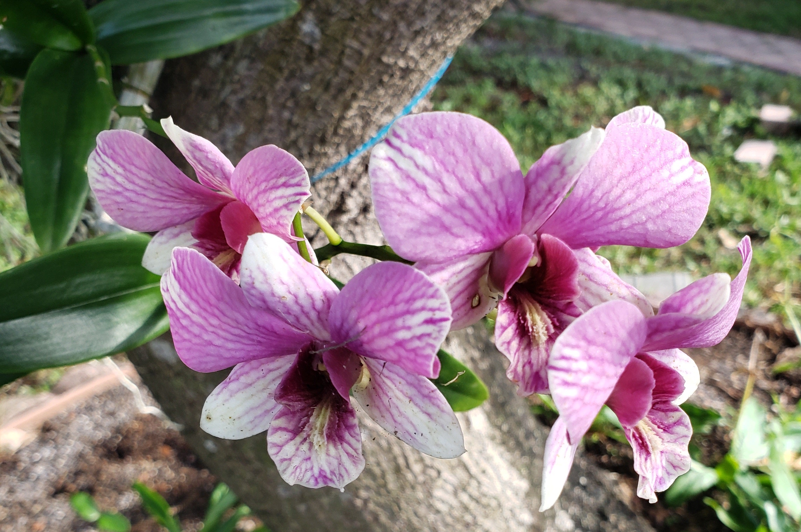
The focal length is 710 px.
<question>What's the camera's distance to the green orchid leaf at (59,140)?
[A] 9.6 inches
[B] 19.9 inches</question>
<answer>A</answer>
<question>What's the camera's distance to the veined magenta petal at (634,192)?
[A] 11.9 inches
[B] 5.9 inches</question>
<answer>B</answer>
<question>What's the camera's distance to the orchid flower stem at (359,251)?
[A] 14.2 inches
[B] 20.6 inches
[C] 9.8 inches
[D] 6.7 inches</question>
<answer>D</answer>
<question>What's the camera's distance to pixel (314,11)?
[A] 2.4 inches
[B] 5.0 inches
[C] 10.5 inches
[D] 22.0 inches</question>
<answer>C</answer>
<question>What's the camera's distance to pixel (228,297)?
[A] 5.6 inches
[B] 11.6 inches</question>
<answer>A</answer>
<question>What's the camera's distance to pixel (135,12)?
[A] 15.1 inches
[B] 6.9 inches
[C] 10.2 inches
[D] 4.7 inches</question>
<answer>C</answer>
